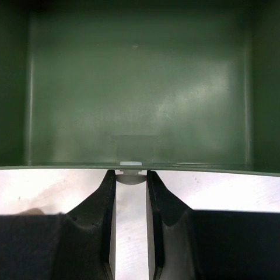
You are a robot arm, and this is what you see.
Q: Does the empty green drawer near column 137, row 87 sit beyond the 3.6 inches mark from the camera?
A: Yes.
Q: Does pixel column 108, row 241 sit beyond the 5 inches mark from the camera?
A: No.
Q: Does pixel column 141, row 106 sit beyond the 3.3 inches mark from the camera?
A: Yes.
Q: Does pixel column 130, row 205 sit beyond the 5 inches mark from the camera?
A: Yes.
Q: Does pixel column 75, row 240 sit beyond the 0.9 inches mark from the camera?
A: Yes.
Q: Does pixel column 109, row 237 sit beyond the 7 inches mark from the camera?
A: No.
